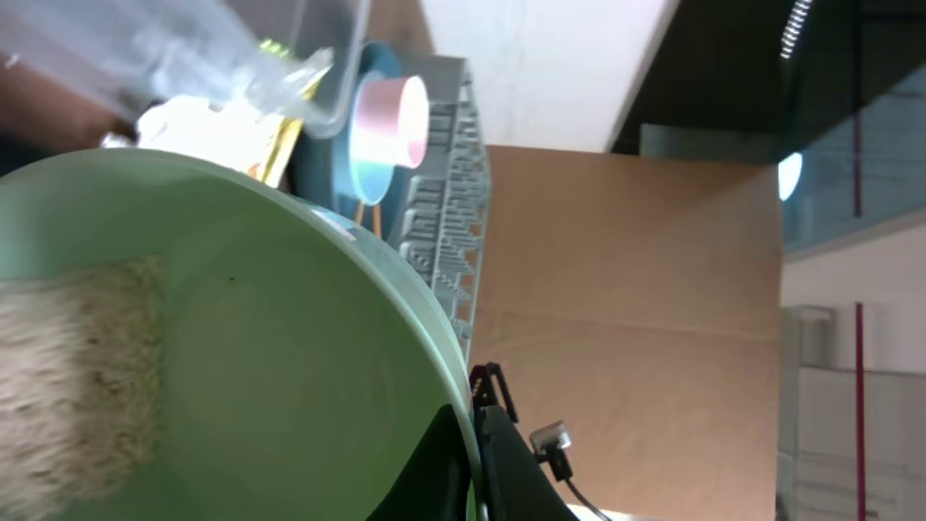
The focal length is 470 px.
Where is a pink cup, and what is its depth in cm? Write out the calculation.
Location: (391, 115)
Edges: (386, 163), (395, 78)
Size in the image = √((395 − 386)² + (163 − 78)²) = 85 px
Real size ≈ 6.8 cm
Depth = focal length × real size / size in the image = 470 × 6.8 / 85 = 37.6 cm
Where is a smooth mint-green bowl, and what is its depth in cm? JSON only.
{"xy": [316, 366], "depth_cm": 12.0}
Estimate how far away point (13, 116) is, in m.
0.179
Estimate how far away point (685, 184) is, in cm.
114.2
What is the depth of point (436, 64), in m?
0.581
